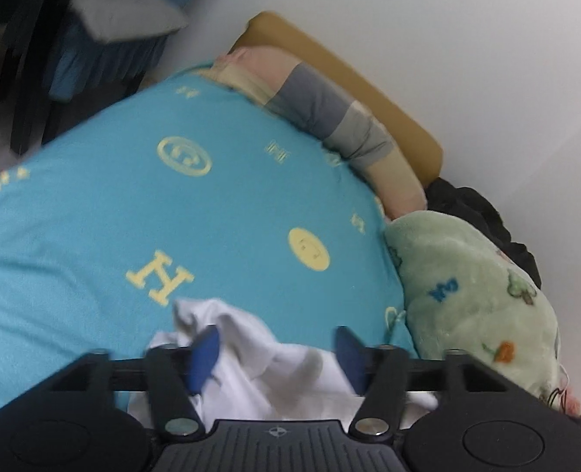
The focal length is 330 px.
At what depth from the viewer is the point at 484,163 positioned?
112.1 cm

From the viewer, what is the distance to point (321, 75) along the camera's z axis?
29.66 inches

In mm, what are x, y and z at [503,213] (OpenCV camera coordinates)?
(909, -107, 1157)

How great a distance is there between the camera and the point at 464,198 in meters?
0.996

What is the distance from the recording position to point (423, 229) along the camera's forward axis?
53.5 cm

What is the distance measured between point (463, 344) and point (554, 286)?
69.0 cm

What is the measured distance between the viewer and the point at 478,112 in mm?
1017

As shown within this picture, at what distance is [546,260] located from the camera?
0.855 m

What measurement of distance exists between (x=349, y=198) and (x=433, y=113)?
691 mm

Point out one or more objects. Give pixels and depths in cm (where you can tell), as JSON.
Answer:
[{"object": "striped pillow", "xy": [318, 108], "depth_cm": 69.8}, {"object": "white garment", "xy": [257, 356]}, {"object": "green fleece blanket", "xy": [475, 283], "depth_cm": 45.8}, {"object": "teal sheet", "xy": [78, 221], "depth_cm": 23.3}]

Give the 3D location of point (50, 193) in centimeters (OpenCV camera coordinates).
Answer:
(-21.6, -4.2, 23.1)

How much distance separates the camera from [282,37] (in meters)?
0.857

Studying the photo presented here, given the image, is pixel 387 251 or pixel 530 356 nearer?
pixel 530 356

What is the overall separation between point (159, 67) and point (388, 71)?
2.782 feet

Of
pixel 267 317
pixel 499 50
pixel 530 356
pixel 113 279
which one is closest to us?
pixel 113 279

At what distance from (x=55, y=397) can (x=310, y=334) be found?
291mm

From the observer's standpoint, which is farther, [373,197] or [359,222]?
[373,197]

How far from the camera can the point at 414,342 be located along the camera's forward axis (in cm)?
49.2
